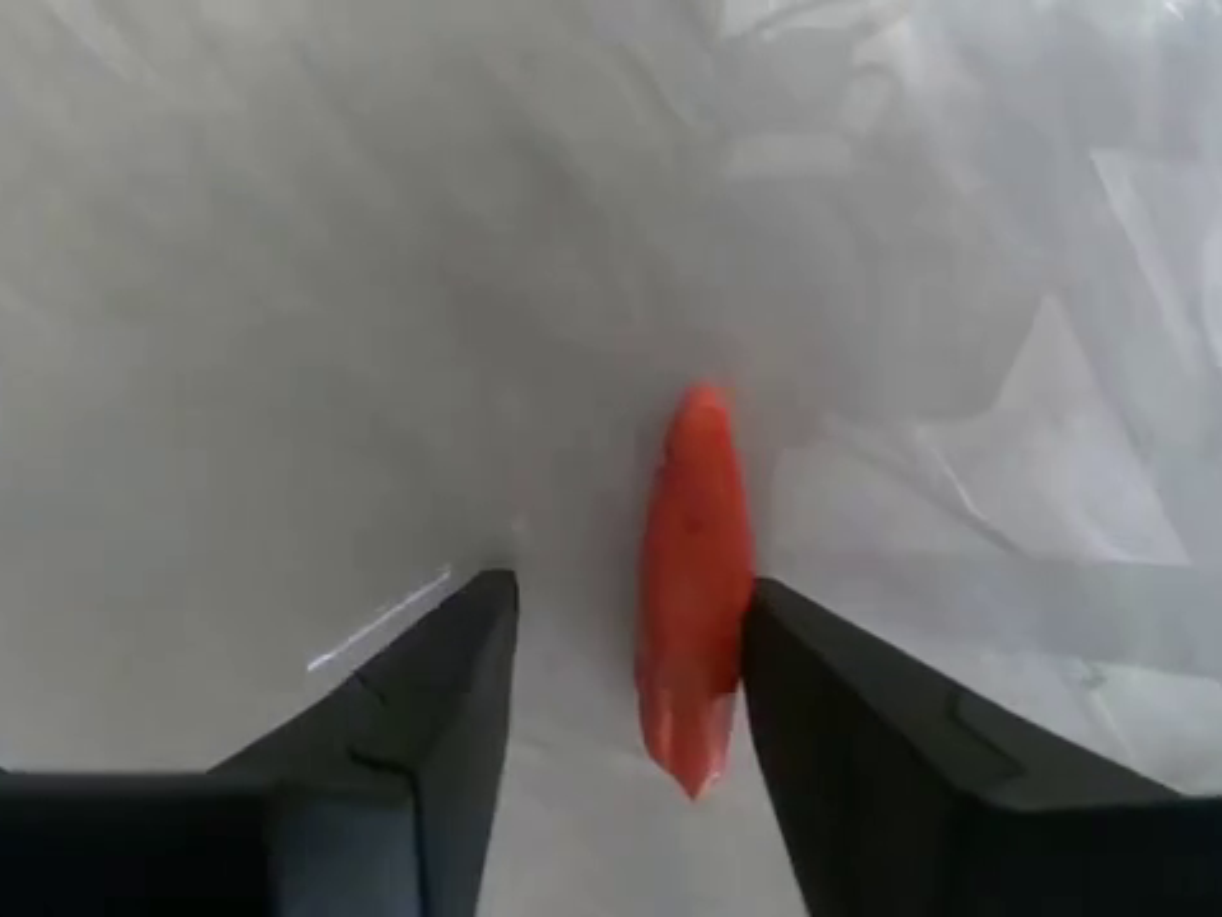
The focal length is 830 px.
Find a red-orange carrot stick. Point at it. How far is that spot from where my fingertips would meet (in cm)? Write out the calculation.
Where the fingertips would meet: at (638, 606), depth ≈ 10.9 cm
Red-orange carrot stick: at (696, 587), depth ≈ 9.6 cm
Ahead = object depth − fingertip depth = 9.6 − 10.9 = -1.3 cm
Right of the fingertips ≈ 0.5 cm
Down from the fingertips ≈ -0.4 cm
Straight-line distance = √(ahead² + right² + down²) = √((-1.3)² + 0.5² + (-0.4)²) = 1.4 cm
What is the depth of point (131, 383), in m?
0.09
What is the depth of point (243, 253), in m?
0.08
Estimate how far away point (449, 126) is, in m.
0.08
